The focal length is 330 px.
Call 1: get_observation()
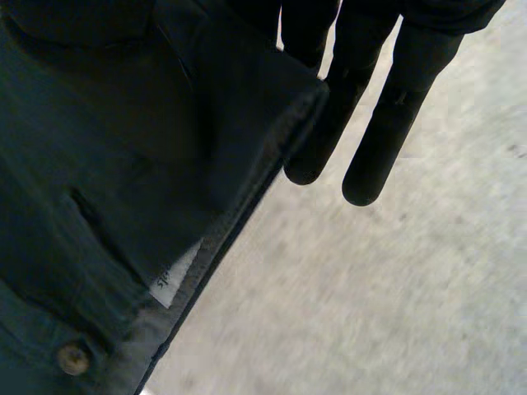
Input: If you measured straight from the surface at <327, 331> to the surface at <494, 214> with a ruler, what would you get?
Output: 401 millimetres
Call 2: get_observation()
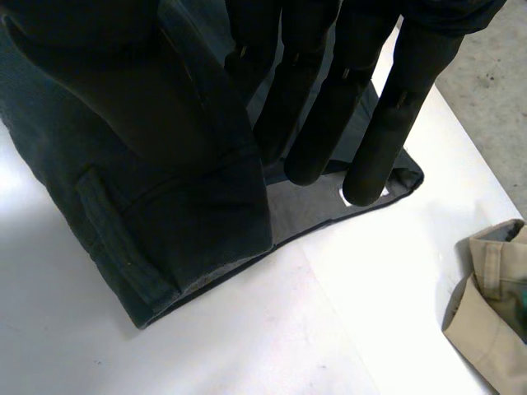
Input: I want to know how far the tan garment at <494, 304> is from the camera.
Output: 307 millimetres
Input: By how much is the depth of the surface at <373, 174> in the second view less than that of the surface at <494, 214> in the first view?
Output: 507 millimetres
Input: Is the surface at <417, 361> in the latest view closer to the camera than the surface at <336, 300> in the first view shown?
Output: Yes
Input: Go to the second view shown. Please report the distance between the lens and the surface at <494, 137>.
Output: 581 millimetres
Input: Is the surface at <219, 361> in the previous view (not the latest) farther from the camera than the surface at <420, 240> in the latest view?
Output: Yes
